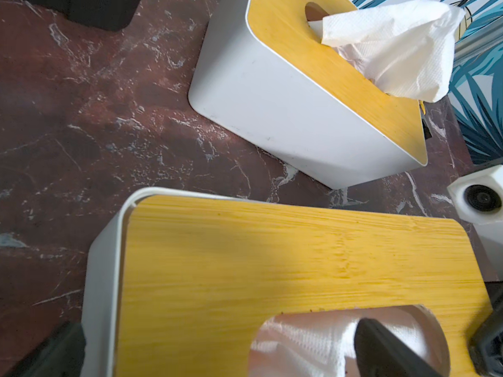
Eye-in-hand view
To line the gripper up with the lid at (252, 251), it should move 1.4 cm to the right and 0.4 cm up.
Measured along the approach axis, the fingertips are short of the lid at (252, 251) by 3.2 cm.
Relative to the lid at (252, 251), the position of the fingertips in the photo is lower.
